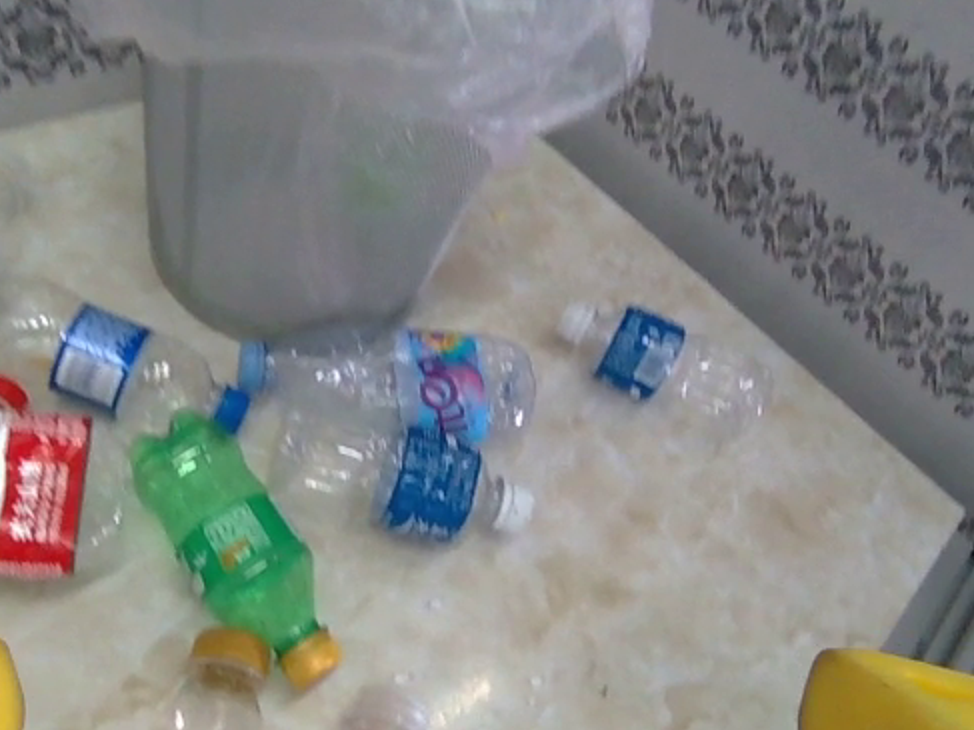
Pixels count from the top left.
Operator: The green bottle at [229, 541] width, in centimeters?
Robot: 5.3 centimeters
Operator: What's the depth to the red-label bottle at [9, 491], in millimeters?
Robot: 383 millimeters
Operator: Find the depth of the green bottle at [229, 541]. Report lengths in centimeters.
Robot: 39.8 centimeters
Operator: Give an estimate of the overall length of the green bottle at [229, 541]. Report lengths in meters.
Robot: 0.155 meters
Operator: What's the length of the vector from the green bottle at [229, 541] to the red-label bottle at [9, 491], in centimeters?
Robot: 10.9 centimeters
